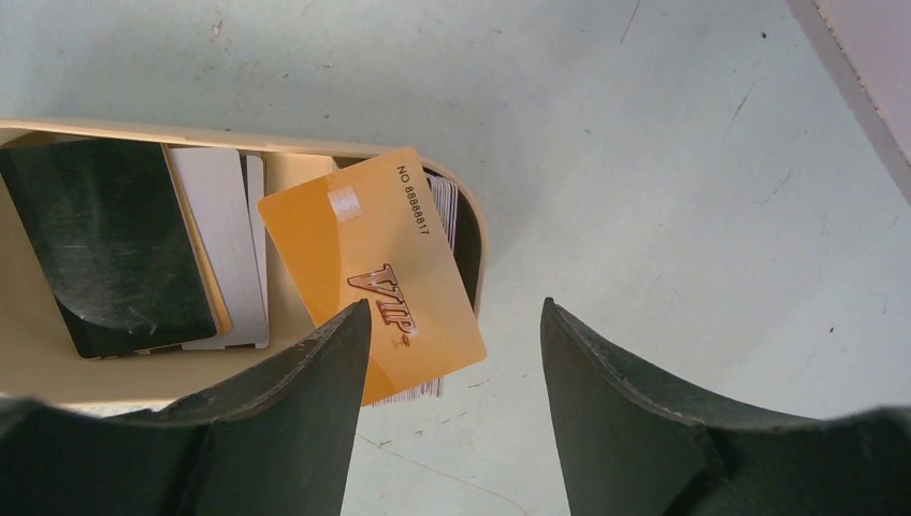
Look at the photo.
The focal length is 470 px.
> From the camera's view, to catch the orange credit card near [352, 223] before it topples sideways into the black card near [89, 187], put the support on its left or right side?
Left.
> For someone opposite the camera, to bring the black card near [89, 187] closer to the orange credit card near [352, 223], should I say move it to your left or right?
Left.
